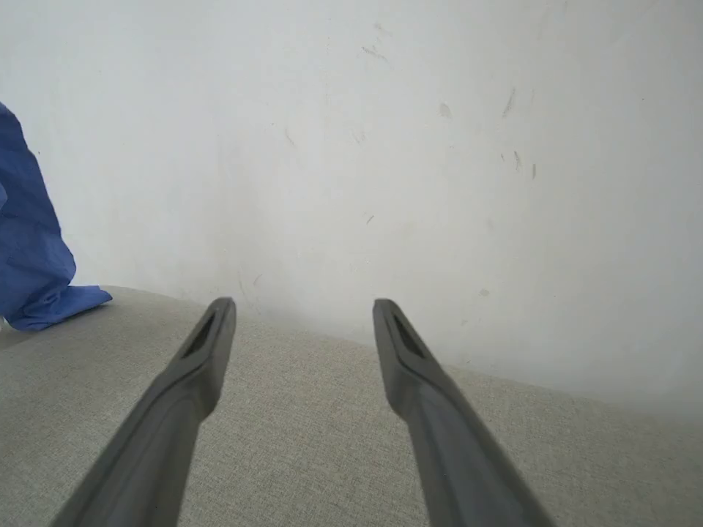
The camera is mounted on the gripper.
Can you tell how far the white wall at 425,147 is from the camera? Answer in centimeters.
Approx. 42.6 centimeters
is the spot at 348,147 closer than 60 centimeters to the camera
Yes
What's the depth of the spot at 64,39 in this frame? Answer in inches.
Approx. 22.0 inches
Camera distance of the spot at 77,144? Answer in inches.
Approx. 25.5 inches
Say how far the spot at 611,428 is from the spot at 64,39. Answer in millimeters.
Approx. 920 millimeters
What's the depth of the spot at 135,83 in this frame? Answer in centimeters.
Approx. 54.1 centimeters
